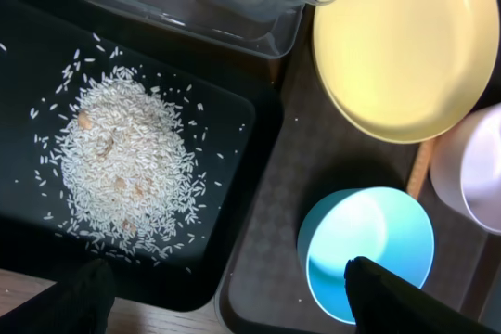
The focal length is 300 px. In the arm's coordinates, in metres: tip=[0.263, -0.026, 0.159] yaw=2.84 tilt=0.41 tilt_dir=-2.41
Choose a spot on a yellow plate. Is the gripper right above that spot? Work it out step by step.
Yellow plate: pixel (405, 51)
Going straight down, the gripper lands at: (184, 185)
Error right in the image ≈ 0.207 m
Error up in the image ≈ 0.124 m
Image right, in the arm's axes = (cos(yaw), sin(yaw)) = (cos(2.84), sin(2.84)) = (-0.955, 0.297)
Image up, in the arm's axes = (-sin(yaw), cos(yaw)) = (-0.297, -0.955)
Move = error right * image right + error up * image up = 0.207 * (-0.955, 0.297) + 0.124 * (-0.297, -0.955) = (-0.235, -0.057) m
New position = tip + move = (0.263, -0.026) + (-0.235, -0.057) = (0.028, -0.083) m
Distance to move = sqrt((-0.235)^2 + (-0.057)^2) = 0.242 m
Lined up (within 0.02 m)? 0.242 >= 0.02, so no
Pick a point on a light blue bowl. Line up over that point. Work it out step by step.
Light blue bowl: pixel (368, 223)
Going straight down, the gripper lands at: (184, 185)
Error right in the image ≈ 0.180 m
Error up in the image ≈ -0.041 m
Image right, in the arm's axes = (cos(yaw), sin(yaw)) = (cos(2.84), sin(2.84)) = (-0.955, 0.297)
Image up, in the arm's axes = (-sin(yaw), cos(yaw)) = (-0.297, -0.955)
Move = error right * image right + error up * image up = 0.180 * (-0.955, 0.297) + (-0.041) * (-0.297, -0.955) = (-0.160, 0.093) m
New position = tip + move = (0.263, -0.026) + (-0.160, 0.093) = (0.103, 0.067) m
Distance to move = sqrt((-0.160)^2 + 0.093^2) = 0.185 m
Lined up before moving (within 0.02 m)? 0.185 >= 0.02, so no
